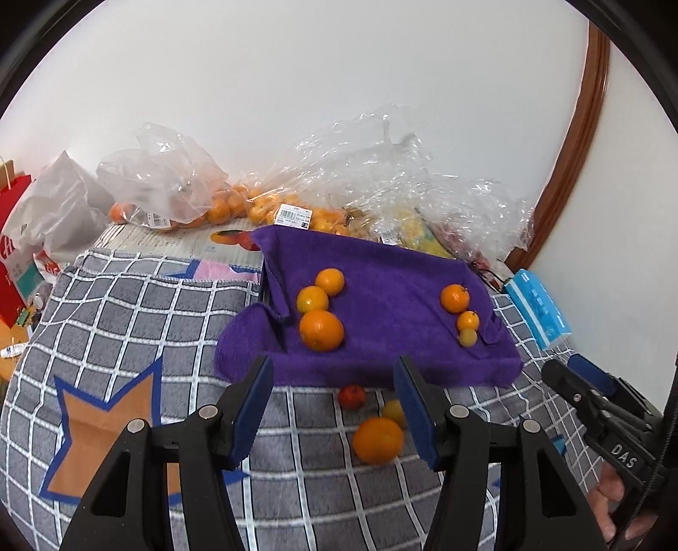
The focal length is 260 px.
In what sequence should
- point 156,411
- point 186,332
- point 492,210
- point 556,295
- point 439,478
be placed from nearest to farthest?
point 156,411, point 439,478, point 186,332, point 492,210, point 556,295

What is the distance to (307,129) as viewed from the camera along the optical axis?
1.262ft

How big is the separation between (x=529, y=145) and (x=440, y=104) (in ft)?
0.910

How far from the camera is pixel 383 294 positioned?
1.125 feet

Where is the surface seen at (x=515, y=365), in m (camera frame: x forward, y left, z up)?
(0.268, -0.233, -0.092)

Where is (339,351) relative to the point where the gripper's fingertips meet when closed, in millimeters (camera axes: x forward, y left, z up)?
(122, -5, -21)

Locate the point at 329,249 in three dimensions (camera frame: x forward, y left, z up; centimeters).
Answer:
(35.8, 0.6, 6.3)

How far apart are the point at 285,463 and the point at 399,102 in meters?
0.533

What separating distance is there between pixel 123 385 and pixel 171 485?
0.096m

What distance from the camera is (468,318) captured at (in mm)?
314

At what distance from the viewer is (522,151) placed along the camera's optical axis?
0.432 metres

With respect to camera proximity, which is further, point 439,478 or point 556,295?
point 556,295

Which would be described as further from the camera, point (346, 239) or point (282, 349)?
point (346, 239)

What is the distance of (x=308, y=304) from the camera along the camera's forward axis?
0.853 ft

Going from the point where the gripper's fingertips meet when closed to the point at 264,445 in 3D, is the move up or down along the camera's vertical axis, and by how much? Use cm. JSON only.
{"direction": "down", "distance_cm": 8.1}

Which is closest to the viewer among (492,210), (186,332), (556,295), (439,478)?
(439,478)

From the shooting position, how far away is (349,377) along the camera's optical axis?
219 mm

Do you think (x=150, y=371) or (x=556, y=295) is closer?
(x=150, y=371)

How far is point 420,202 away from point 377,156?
4.29 inches

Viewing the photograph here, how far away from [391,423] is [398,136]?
460 millimetres

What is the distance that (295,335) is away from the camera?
256 mm

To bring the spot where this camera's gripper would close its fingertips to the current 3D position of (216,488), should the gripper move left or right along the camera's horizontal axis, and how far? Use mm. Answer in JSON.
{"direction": "left", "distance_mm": 28}

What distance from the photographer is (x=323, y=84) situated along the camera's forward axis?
0.330m

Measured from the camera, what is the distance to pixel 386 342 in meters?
0.282

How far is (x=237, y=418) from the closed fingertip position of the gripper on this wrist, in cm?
6.7

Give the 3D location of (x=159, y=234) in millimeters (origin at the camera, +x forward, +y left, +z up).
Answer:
(319, 261, 90)

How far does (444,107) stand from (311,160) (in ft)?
0.942
